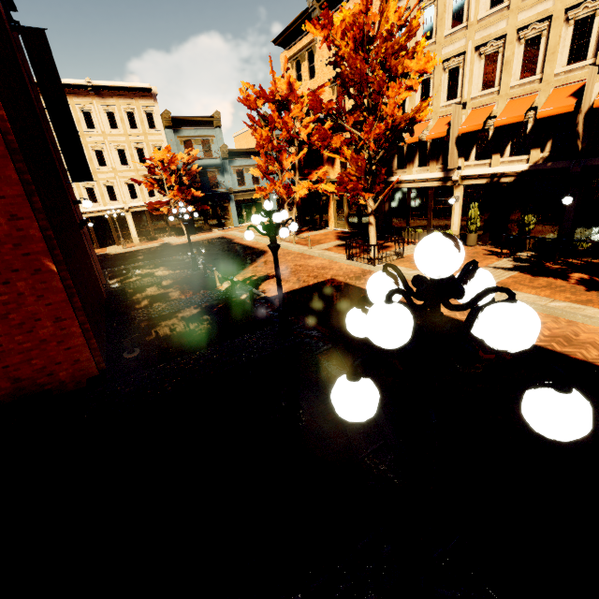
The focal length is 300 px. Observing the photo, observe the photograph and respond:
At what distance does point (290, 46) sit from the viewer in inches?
930

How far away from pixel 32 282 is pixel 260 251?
1484 centimetres

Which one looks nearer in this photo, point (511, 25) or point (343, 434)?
point (343, 434)

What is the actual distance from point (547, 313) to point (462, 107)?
11830mm

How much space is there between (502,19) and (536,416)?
1843 centimetres

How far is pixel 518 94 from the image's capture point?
509 inches

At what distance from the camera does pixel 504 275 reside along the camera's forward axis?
11250mm

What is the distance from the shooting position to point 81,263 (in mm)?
9820

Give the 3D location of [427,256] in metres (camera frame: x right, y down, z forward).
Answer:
(0.66, -0.22, 1.56)

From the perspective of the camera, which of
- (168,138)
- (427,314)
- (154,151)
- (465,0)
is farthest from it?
(168,138)

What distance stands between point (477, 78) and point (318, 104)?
27.7 feet

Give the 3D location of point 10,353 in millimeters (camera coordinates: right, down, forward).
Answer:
(-6413, 1195, 6652)

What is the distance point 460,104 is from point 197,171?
23.1 m

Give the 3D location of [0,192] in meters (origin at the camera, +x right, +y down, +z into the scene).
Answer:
(-5.91, -2.12, 5.92)

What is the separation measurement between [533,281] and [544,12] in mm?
10539

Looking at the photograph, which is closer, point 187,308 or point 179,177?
point 187,308

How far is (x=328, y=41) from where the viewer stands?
10.5 metres

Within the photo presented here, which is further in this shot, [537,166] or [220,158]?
[220,158]

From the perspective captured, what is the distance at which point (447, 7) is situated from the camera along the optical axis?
14391 mm

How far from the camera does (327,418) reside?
18.0 ft

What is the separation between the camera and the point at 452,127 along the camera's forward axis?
1472cm

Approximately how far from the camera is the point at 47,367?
708cm

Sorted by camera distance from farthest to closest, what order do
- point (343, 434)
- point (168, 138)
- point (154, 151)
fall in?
point (168, 138), point (154, 151), point (343, 434)
